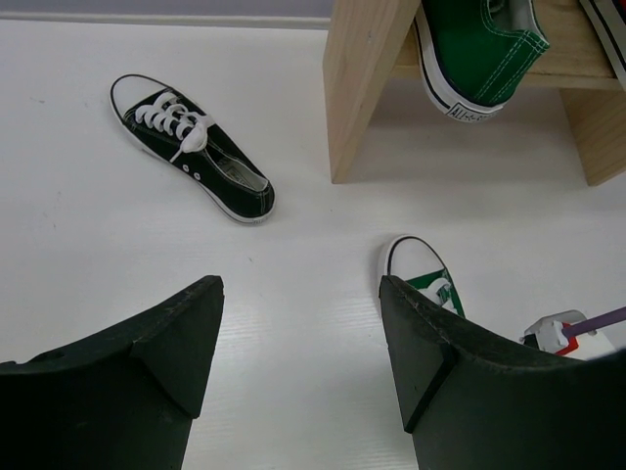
point (x=252, y=310) → point (x=328, y=224) length (mm) ... 141
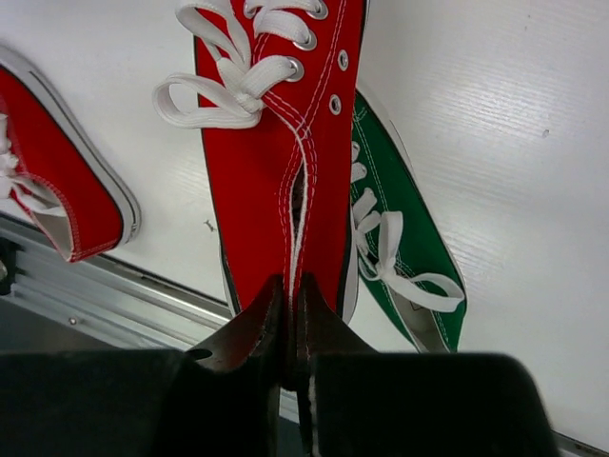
point (x=114, y=124) → point (x=149, y=147) length (mm) ... 41
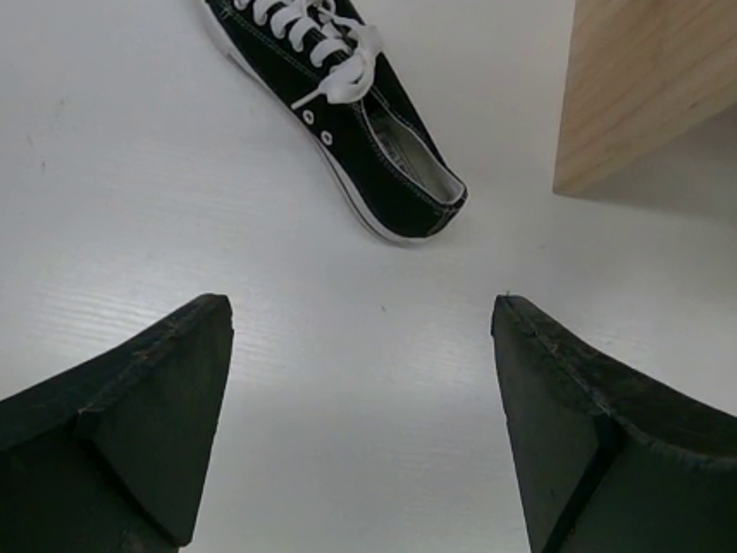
point (x=314, y=288) → point (x=9, y=123) length (mm) ... 216
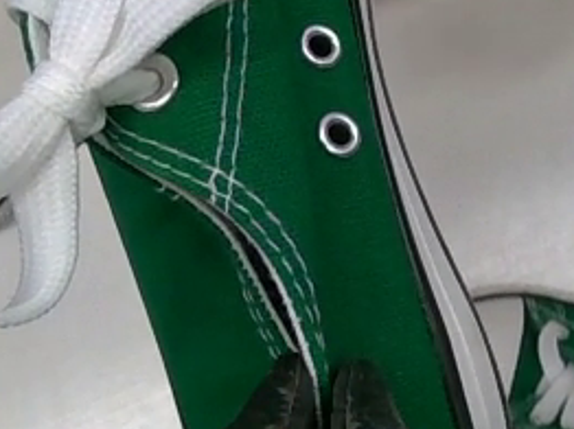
point (x=540, y=296) → point (x=496, y=176) length (mm) ... 85
